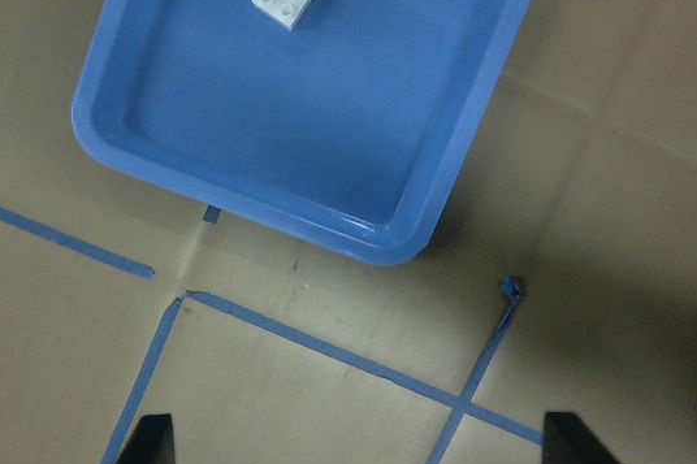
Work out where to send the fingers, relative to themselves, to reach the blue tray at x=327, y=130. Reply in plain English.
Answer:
0.3 centimetres left, 8.1 centimetres up and 29.3 centimetres forward, relative to the hand.
